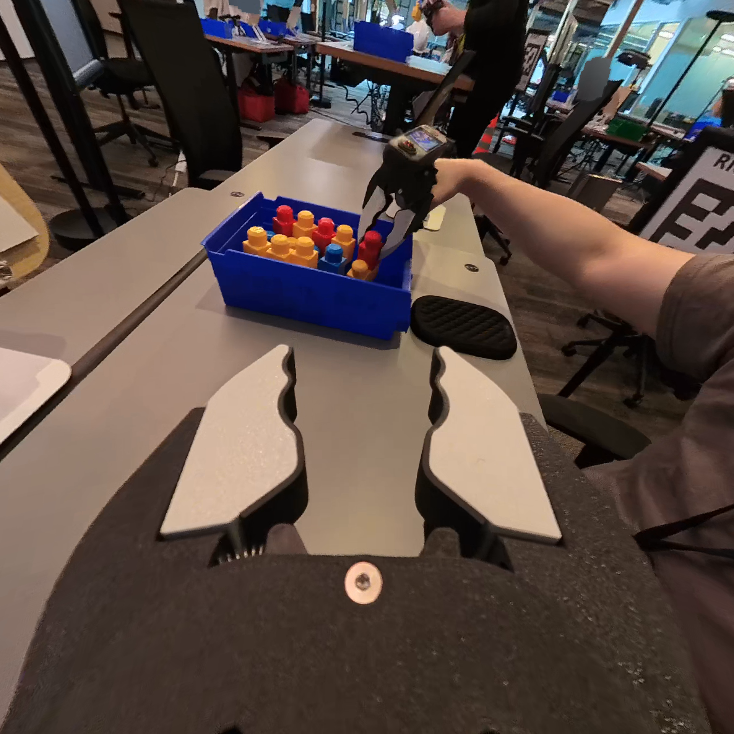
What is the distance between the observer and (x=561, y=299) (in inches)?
86.33

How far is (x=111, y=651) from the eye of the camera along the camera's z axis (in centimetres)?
4.2

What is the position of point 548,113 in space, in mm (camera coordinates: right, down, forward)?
(2534, -3531, 4293)

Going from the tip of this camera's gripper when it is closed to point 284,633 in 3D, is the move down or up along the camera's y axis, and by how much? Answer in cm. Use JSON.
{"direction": "down", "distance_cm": 4.6}

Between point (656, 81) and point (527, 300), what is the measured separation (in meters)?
5.728

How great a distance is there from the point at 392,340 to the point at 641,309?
1.068 feet

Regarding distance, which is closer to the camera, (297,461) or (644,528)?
(297,461)

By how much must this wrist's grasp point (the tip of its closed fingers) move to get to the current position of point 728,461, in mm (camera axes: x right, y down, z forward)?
(328, 93, 134)

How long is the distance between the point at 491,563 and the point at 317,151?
1476 mm

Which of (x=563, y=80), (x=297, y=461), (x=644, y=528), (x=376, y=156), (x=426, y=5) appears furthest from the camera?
(x=563, y=80)

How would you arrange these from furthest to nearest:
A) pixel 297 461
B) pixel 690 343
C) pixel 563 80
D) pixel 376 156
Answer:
pixel 563 80 → pixel 376 156 → pixel 690 343 → pixel 297 461

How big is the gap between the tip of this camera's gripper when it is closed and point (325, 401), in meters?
0.257

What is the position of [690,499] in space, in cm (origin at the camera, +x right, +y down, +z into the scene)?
(30.5, 12.5, 29.0)

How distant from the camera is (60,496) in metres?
0.270

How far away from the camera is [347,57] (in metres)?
1.416

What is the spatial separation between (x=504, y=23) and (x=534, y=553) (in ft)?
7.125

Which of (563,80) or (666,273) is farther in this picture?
(563,80)

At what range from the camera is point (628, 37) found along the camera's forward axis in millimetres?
4758

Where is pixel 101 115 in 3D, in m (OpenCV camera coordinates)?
(-2.552, -2.419, 2.964)

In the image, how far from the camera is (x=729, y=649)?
236mm

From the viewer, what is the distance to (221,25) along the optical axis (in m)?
2.984

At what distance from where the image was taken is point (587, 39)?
4742 millimetres

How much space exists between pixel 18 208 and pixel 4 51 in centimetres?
173.7

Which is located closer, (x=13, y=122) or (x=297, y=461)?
(x=297, y=461)

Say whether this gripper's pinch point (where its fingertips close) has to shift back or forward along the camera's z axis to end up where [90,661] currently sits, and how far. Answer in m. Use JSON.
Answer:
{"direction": "back", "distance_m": 0.101}

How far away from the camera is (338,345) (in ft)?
1.522

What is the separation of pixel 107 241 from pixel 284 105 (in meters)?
5.202
